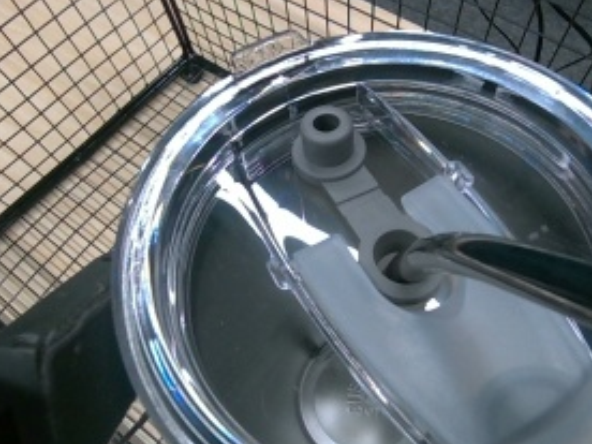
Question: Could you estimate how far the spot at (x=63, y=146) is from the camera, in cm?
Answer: 31.7 cm.

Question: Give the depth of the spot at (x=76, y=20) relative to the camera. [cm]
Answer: 36.9 cm.

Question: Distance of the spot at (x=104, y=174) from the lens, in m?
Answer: 0.301 m.

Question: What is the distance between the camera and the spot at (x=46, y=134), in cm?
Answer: 31.8 cm.

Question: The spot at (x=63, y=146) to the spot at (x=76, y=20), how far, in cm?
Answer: 11.7 cm.

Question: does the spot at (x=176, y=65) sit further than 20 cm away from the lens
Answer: Yes.

